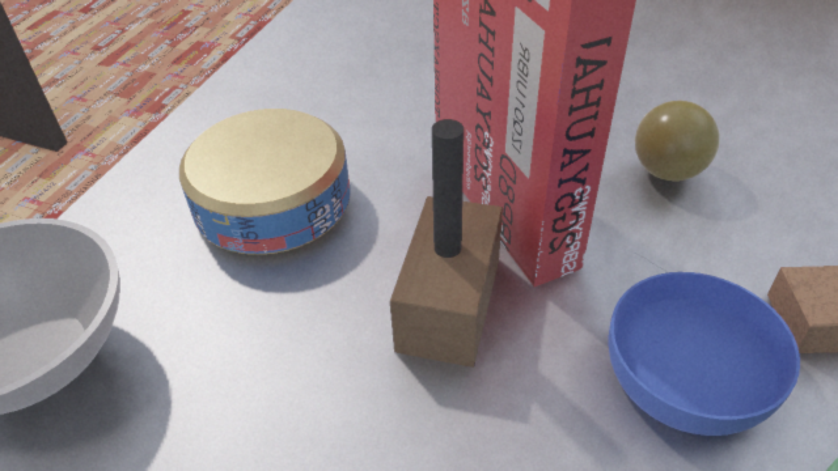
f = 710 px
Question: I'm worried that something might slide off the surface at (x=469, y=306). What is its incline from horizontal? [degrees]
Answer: 1 degree

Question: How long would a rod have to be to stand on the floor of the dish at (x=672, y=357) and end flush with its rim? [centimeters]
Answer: 1.6 cm

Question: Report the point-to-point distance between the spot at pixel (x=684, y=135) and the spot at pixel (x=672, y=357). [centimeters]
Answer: 12.0 cm

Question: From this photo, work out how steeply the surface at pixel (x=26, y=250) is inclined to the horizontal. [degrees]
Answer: 64 degrees

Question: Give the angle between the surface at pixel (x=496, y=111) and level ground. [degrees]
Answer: 90 degrees

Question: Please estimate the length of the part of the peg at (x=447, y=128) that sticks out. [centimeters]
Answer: 6.4 cm

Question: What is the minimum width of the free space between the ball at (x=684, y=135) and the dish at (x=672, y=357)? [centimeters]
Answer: 7.3 cm

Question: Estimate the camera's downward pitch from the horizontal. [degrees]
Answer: 45 degrees

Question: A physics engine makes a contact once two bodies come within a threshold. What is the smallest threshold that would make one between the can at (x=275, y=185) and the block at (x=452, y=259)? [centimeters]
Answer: 4.9 cm

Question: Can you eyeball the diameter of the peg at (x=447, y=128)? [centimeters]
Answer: 1.2 cm

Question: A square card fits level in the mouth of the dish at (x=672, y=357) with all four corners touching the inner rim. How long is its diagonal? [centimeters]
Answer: 7.1 cm

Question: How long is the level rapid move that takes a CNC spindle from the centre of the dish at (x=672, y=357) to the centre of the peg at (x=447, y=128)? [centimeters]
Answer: 11.1 cm

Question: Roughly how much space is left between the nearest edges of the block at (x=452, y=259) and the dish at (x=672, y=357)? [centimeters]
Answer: 5.4 cm

